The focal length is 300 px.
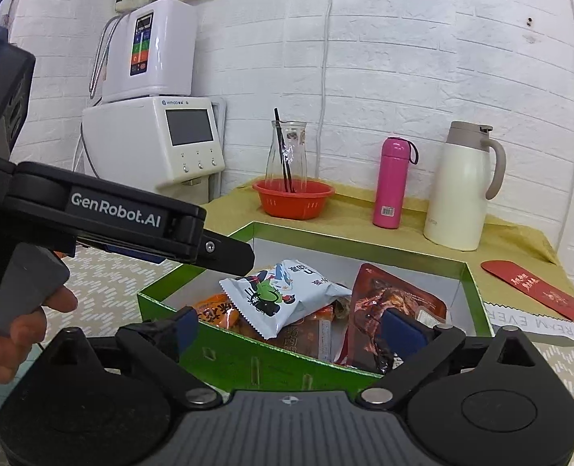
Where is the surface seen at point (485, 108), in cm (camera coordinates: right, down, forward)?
(44.4, -28.1, 52.5)

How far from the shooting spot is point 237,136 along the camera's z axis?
2.668 feet

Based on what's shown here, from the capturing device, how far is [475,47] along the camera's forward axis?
48.4cm

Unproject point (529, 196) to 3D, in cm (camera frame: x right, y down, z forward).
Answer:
(56.3, -8.7, 52.8)

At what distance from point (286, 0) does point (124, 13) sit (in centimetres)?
47.4

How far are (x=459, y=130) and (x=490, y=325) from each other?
44.7 cm

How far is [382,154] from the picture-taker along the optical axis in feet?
1.993

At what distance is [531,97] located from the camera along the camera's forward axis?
18.10 inches

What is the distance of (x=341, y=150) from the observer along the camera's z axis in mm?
706

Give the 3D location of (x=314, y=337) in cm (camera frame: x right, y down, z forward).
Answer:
(2.2, 8.4, 23.2)

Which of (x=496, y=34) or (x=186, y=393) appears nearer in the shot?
(x=186, y=393)

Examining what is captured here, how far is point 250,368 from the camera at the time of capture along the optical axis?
0.611 feet

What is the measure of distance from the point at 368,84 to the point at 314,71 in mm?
138

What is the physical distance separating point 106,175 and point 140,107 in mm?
255

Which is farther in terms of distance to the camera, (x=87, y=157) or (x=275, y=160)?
(x=87, y=157)

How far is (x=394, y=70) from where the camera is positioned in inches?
23.24

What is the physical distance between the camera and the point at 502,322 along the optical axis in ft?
0.973

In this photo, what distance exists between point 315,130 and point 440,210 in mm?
360

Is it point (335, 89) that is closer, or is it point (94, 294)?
point (94, 294)

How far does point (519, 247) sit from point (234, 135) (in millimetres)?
797

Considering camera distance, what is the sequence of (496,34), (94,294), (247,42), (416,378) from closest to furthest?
(416,378) → (94,294) → (496,34) → (247,42)

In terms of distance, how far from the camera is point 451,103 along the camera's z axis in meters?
0.558

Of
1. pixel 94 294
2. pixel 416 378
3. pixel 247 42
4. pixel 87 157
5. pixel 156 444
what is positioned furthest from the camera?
pixel 87 157
